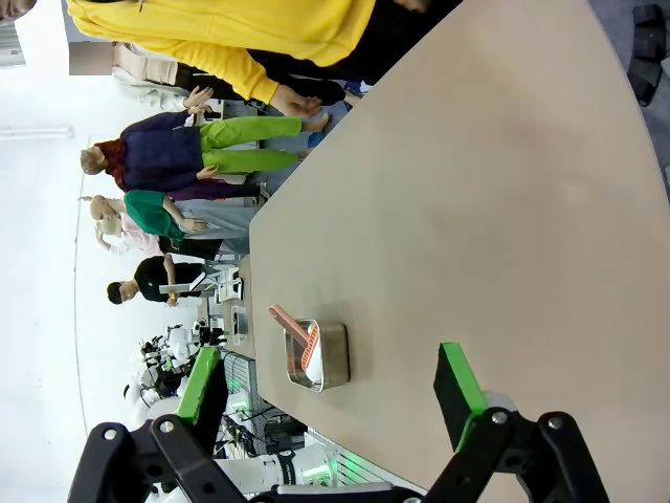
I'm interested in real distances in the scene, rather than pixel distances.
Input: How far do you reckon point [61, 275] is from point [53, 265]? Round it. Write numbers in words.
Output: Six inches
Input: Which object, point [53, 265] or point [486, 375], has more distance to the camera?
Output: Point [53, 265]
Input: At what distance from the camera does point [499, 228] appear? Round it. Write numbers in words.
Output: Fourteen inches
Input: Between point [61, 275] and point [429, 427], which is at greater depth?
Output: Point [61, 275]
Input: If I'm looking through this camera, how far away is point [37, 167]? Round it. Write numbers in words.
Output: One hundred thirty-four inches
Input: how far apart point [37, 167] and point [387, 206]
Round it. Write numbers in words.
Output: One hundred eighty-six inches
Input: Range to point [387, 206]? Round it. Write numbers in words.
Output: Twenty-one inches
